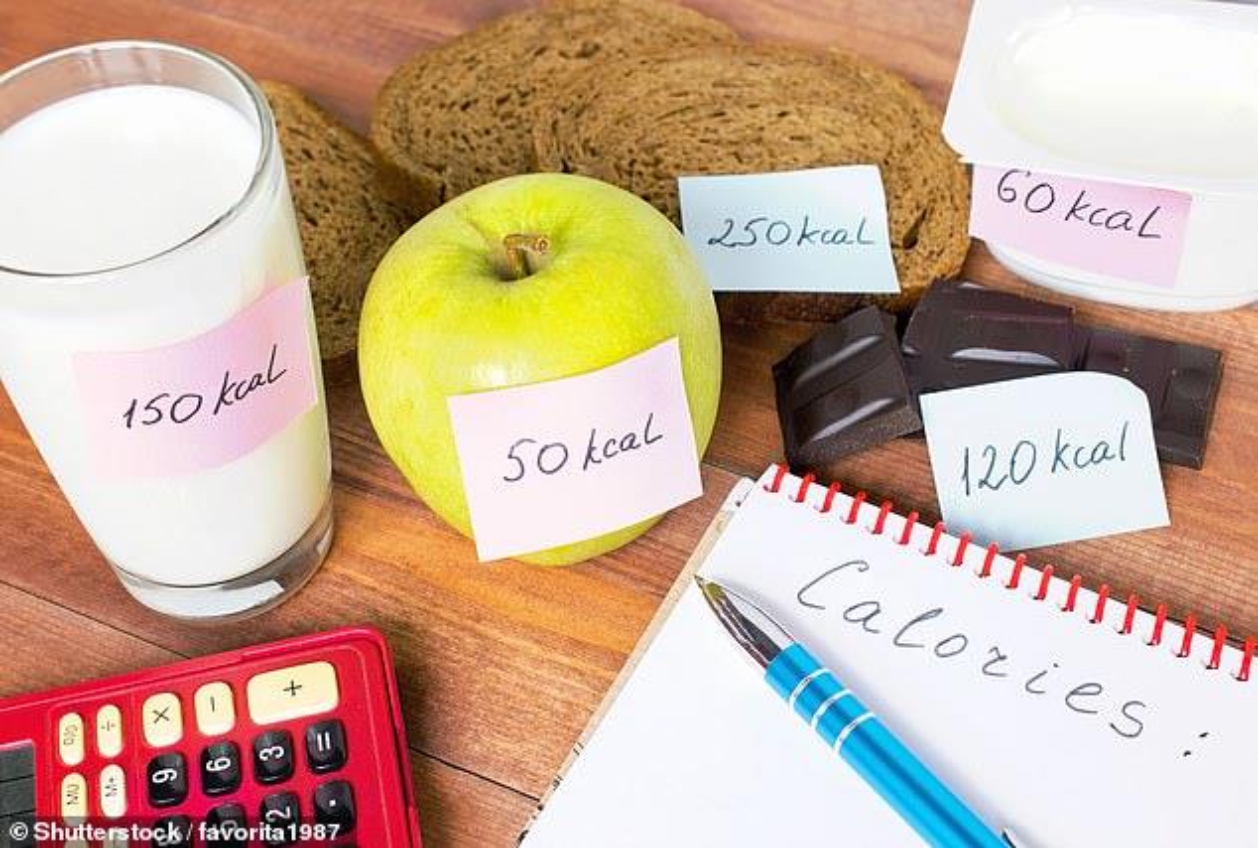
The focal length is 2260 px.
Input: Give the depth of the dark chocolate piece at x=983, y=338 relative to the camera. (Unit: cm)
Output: Approximately 51.1 cm.
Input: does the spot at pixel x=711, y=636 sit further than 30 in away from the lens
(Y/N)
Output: N.
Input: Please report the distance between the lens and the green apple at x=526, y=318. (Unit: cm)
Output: Approximately 44.7 cm.
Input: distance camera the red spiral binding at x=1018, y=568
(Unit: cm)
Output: Approximately 47.3 cm.
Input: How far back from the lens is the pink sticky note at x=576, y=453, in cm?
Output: Approximately 46.5 cm.
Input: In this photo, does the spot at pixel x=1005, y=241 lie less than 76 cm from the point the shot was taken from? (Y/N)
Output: Y.
